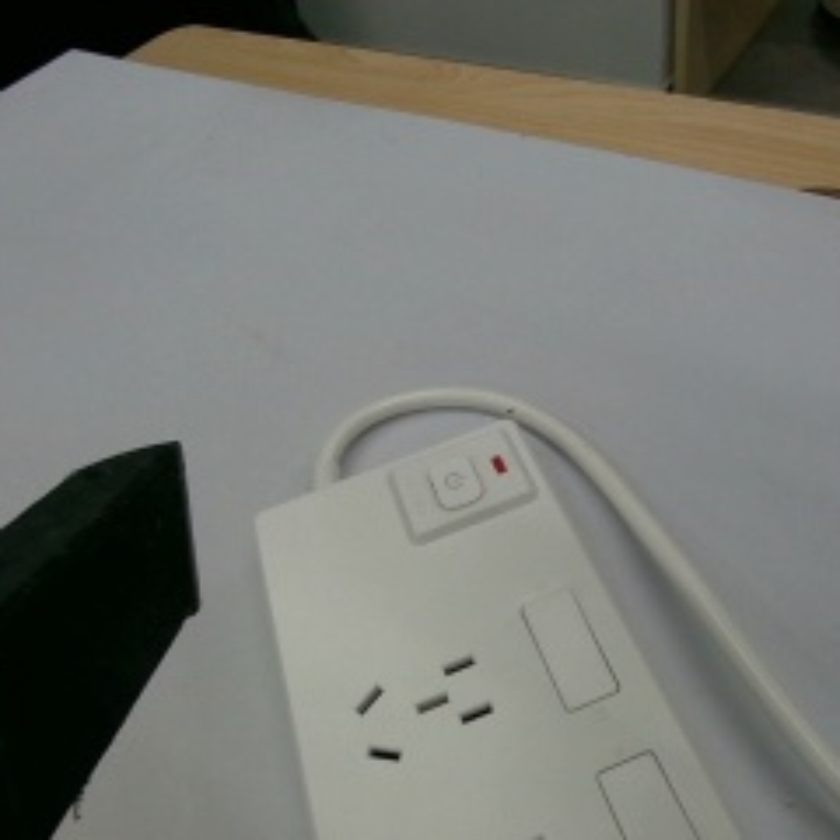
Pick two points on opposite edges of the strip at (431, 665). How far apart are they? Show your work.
Real size ≈ 8.5 cm
Endpoints: (290, 694), (626, 626)
Size in pixels = √((626 - 290)² + (694 - 626)²) = 343 px
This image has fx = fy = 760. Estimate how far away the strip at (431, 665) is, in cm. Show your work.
Depth = focal length × real size / size in pixels = 760 × 8.5 / 343 = 18.8 cm
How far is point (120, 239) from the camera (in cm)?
38.9
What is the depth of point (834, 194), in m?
0.35
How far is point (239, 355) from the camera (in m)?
0.32
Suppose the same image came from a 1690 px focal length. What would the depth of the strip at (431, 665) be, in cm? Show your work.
Depth = focal length × real size / size in pixels = 1690 × 8.5 / 343 = 41.9 cm
